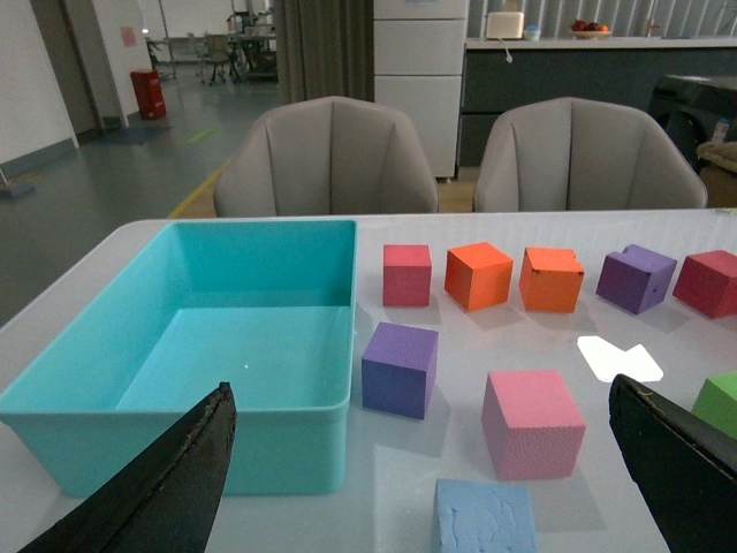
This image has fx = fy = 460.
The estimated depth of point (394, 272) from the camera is 560mm.
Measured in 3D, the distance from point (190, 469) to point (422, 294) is 508mm.
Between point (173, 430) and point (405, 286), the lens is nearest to point (173, 430).
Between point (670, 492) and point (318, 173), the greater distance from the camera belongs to point (318, 173).
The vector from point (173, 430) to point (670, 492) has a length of 90mm.
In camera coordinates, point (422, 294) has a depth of 577mm.
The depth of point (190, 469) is 79mm.
